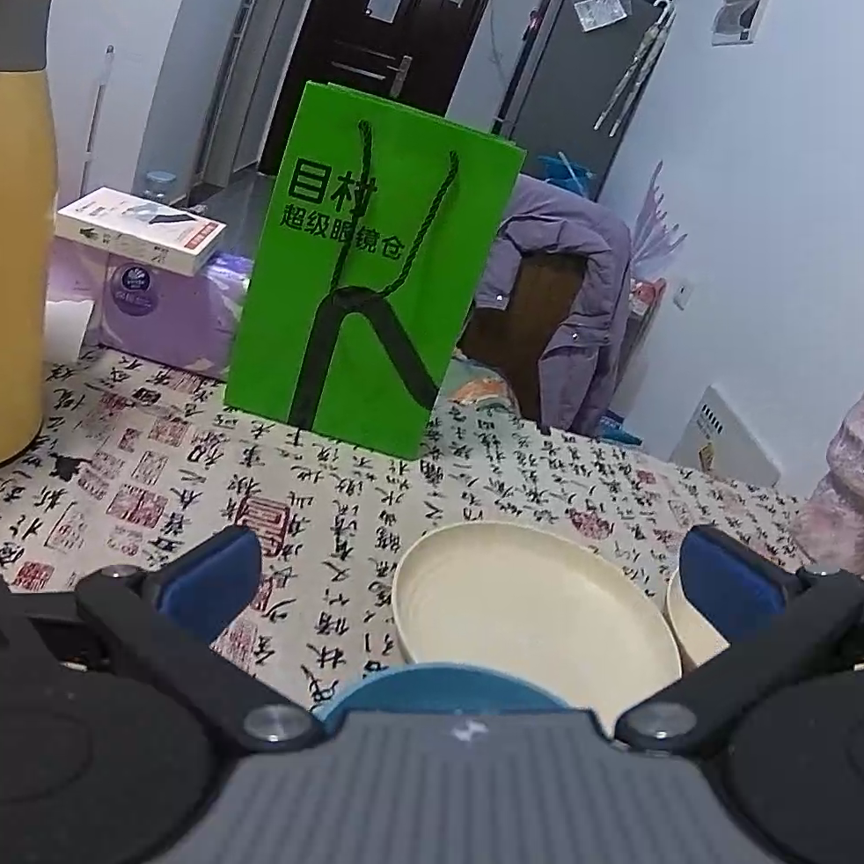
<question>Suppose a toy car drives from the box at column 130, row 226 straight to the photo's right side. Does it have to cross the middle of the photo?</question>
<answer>yes</answer>
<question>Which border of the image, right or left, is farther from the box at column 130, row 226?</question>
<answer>right</answer>
